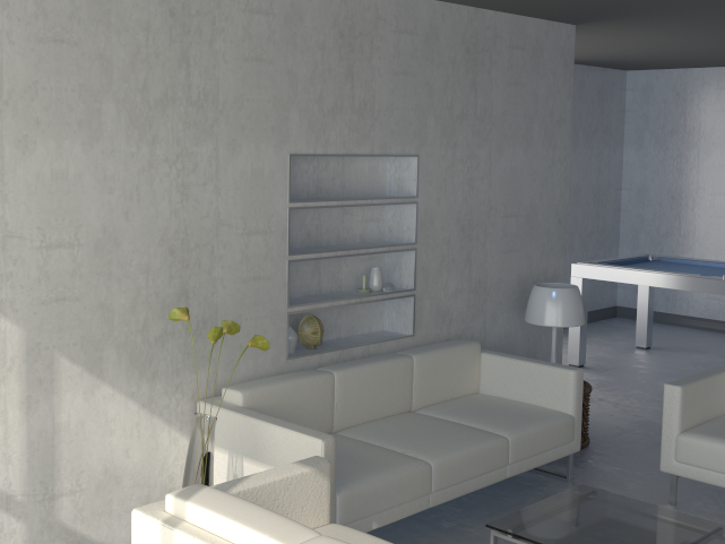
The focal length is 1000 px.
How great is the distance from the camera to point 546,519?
4.21 m

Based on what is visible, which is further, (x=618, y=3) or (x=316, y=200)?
(x=618, y=3)

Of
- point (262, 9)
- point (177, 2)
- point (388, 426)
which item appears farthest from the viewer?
point (388, 426)

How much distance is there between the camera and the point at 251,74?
4.48m

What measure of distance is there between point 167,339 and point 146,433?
41cm

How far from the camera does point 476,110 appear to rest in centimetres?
569

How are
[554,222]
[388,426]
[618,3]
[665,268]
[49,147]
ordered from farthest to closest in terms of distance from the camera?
[665,268] > [554,222] > [618,3] > [388,426] > [49,147]

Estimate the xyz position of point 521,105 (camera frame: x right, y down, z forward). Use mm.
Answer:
(957, -999, 6003)

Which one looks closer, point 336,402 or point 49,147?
point 49,147

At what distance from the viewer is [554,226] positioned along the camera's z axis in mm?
6390

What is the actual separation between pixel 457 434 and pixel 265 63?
194 cm

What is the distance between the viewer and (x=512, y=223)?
606 centimetres

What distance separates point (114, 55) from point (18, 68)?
42 centimetres

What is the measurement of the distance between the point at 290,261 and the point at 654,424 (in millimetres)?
2888

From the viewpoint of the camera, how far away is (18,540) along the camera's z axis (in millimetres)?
3901

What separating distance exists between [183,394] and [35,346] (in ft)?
2.51

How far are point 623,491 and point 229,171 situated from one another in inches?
101

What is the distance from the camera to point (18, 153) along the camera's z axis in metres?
3.72

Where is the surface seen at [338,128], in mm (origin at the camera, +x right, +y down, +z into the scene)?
(-117, -708, 4917)

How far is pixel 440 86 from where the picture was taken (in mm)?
5442

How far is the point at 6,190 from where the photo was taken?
3704 mm

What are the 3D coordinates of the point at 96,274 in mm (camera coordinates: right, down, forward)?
(-1068, 9, 4020)

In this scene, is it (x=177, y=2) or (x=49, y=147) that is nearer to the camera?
(x=49, y=147)
